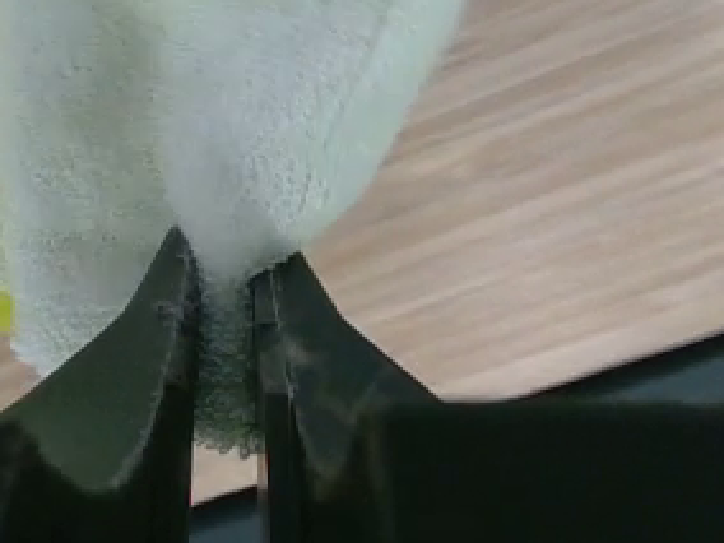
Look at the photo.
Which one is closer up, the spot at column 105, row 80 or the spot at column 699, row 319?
spot at column 105, row 80

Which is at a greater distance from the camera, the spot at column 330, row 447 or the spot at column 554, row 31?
spot at column 554, row 31

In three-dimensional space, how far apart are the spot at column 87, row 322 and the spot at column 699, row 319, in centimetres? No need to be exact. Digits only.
12

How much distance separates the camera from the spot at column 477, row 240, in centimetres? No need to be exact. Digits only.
19

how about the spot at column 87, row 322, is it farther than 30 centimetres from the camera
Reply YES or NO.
NO

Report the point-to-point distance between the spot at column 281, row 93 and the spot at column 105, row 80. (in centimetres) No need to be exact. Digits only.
2

